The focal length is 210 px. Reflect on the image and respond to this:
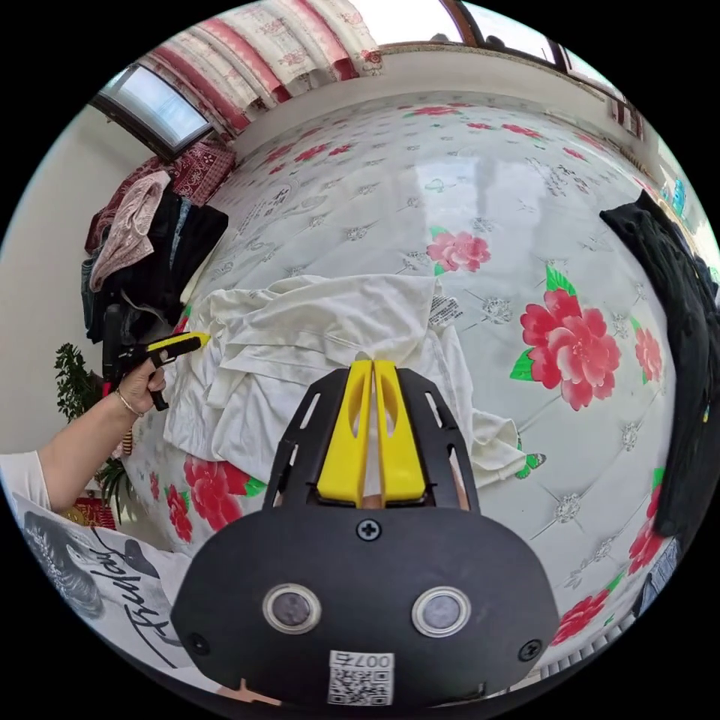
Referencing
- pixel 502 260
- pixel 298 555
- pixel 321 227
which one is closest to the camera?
pixel 298 555

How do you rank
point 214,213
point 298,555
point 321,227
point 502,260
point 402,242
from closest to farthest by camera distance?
1. point 298,555
2. point 502,260
3. point 402,242
4. point 321,227
5. point 214,213

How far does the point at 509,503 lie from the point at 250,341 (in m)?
0.412

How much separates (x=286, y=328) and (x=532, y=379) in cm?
32.0

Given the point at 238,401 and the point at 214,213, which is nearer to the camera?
the point at 238,401

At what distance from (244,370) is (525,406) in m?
0.378

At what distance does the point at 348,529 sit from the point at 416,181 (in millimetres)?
498

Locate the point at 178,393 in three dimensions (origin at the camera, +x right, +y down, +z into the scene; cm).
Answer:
(-42.2, 5.6, 37.8)

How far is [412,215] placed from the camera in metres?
0.287

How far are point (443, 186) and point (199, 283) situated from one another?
0.695 meters

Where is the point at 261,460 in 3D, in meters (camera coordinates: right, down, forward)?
(-0.139, 0.126, 0.258)

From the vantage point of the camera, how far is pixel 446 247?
0.825 ft

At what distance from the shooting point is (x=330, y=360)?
26.0cm

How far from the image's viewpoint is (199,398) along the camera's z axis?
1.131ft

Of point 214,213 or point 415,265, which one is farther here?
point 214,213

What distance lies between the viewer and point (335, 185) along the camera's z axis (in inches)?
15.44

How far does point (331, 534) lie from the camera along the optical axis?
4.3 cm

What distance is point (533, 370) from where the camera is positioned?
182 millimetres

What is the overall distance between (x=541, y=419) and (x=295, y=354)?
308 mm

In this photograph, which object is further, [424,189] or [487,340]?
[424,189]

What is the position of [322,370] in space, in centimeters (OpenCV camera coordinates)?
(-4.9, 0.2, 25.9)

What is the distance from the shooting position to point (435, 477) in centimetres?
6.1

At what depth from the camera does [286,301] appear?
283mm
